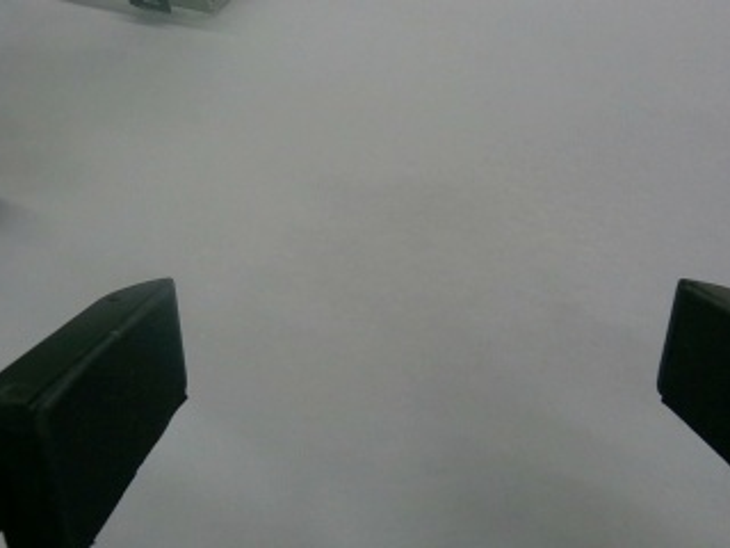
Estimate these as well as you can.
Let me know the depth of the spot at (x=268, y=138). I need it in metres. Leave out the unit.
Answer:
0.224
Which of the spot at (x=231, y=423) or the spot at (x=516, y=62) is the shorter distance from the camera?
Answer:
spot at (x=231, y=423)
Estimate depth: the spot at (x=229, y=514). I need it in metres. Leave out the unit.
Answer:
0.145
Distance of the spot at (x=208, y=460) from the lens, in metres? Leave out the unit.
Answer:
0.154
